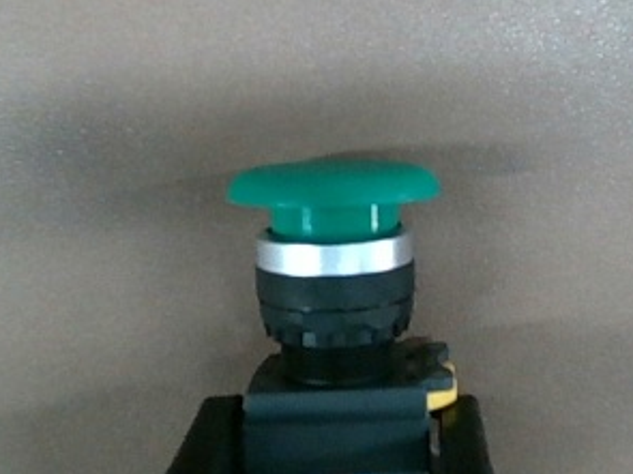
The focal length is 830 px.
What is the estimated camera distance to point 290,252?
0.482 feet

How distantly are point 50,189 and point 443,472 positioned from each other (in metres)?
0.100

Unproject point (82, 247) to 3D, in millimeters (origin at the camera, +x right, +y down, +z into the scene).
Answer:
(-49, 2, 181)

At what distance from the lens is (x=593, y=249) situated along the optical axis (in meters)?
0.167

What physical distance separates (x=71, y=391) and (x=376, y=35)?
0.328 feet

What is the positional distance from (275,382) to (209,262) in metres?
0.035

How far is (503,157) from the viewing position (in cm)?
16.6

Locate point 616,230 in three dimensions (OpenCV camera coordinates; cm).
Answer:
(6.1, -0.1, 16.6)

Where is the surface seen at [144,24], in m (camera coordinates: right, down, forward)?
(-0.035, -0.044, 0.170)

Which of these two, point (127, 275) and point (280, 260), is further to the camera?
point (127, 275)

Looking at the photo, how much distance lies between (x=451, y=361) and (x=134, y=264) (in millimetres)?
70

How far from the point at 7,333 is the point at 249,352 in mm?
53

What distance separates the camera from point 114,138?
0.577 feet

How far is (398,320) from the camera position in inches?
5.93

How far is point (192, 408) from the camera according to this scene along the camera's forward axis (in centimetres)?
18.5

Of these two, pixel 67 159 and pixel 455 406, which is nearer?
pixel 455 406

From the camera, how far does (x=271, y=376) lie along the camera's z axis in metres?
0.158

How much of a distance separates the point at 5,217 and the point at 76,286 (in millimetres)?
21

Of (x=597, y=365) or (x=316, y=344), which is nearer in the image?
(x=316, y=344)

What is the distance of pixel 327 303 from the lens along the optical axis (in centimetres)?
14.6

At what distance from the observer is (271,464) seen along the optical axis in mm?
151
